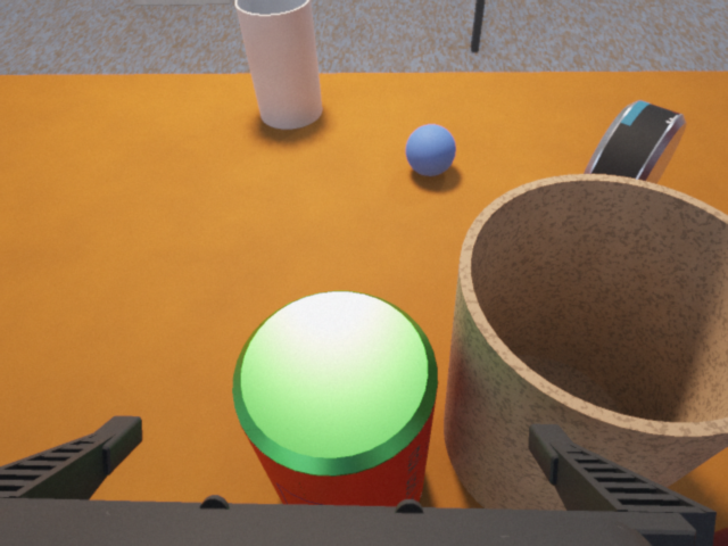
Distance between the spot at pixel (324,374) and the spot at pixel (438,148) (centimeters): 26 centimetres
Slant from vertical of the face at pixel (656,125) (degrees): 79 degrees
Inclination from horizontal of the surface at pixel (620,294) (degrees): 88 degrees
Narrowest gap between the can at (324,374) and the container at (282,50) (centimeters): 28 centimetres
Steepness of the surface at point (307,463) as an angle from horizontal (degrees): 45 degrees
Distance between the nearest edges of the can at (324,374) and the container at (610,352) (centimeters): 1 centimetre
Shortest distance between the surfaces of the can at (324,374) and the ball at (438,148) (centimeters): 20 centimetres
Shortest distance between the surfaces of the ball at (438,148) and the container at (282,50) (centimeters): 11 centimetres
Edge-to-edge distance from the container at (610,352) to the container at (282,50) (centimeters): 27 centimetres
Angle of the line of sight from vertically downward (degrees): 40 degrees
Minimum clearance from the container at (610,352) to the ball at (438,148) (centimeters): 16 centimetres
